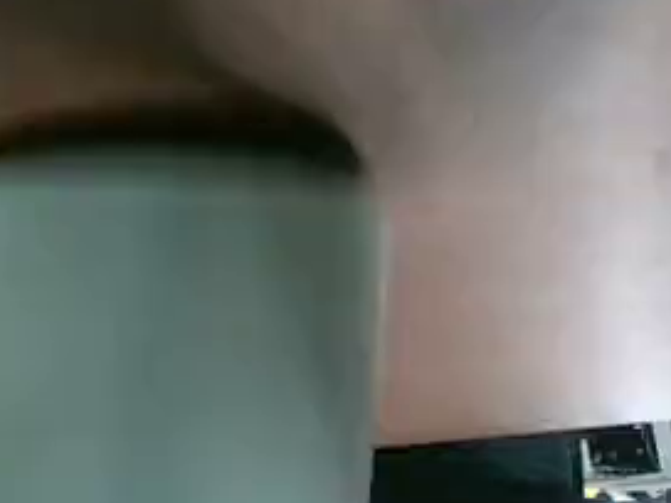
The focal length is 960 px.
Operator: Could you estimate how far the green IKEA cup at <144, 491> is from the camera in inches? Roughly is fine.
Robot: 4 in from the camera.
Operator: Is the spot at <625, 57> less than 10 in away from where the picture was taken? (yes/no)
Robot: Yes
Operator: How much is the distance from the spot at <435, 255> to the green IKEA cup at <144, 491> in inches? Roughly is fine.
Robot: Estimated: 4 in.
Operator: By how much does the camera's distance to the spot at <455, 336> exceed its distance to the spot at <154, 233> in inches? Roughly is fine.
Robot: Around 8 in deeper.
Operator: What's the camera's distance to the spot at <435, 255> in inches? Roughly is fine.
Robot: Roughly 8 in.
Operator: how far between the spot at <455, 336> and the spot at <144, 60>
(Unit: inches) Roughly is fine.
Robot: Around 8 in, point to point.
